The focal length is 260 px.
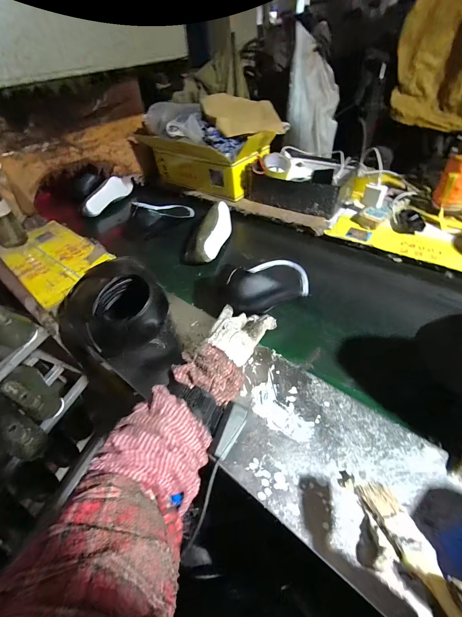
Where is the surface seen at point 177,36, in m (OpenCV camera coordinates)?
(-0.153, -0.772, 0.727)

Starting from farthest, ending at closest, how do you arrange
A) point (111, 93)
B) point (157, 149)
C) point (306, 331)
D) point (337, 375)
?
point (157, 149)
point (111, 93)
point (306, 331)
point (337, 375)

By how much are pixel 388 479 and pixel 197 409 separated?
0.289 meters

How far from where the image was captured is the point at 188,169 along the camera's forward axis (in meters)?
1.019

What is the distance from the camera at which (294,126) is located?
137.9cm

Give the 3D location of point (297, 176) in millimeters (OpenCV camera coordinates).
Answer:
(234, -467, 903)

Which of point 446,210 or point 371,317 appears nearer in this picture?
point 371,317

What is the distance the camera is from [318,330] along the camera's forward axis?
55.8 cm

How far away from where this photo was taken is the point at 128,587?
0.164 metres

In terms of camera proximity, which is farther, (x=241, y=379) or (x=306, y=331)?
(x=306, y=331)

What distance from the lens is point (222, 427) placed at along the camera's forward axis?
0.332m

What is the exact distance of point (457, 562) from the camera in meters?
0.297

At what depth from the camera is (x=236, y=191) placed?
914 millimetres

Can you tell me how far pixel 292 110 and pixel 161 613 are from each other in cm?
174.7

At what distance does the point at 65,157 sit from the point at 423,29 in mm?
2044

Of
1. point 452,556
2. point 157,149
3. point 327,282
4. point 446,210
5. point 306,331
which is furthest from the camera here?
point 157,149

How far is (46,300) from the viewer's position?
25.18 inches

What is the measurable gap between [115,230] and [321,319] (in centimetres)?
84.3

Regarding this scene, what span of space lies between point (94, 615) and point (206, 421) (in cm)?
19.7

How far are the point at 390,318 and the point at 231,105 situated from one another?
0.843m

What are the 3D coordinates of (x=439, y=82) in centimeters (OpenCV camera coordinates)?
(128.4, -138.9, 157.2)

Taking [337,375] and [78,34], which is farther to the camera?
[78,34]

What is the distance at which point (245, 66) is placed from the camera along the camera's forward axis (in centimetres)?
173.9
